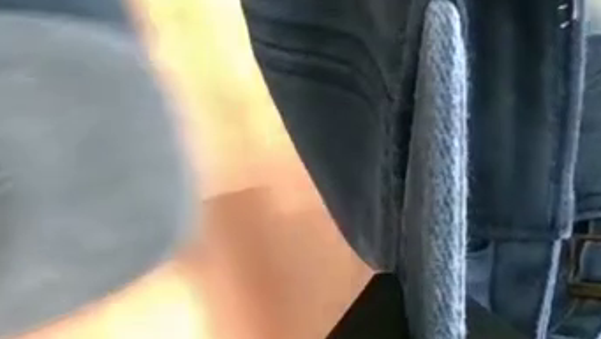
Input: depth from camera for the spot at column 34, row 13
Roughly is fine. Don't use digits.
Output: Twenty-nine centimetres
Input: Tell me the distance from the viewpoint to the spot at column 189, row 55. Roughly is fine. Don't use digits.
Output: Forty centimetres
Input: What's the depth of the denim hat at pixel column 434, row 295 in this frame? Roughly is fine. Don't use digits.
Output: Eight centimetres
Input: Looking at this photo, is the spot at column 150, row 34 or the spot at column 349, row 18 farther from where the picture was taken?
Output: The spot at column 150, row 34
Input: Which is nearest the camera out of the spot at column 420, row 242 and the spot at column 325, row 48?
Output: The spot at column 420, row 242
Input: In this picture, how far from the camera is the spot at column 254, row 316? Roughly is fine. Don't use digits.
Output: Thirty-four centimetres
Input: What distance is there between the denim hat at pixel column 434, row 295 and the spot at column 189, row 55? Roughly is fine. Don't use digits.
Output: Thirty-five centimetres
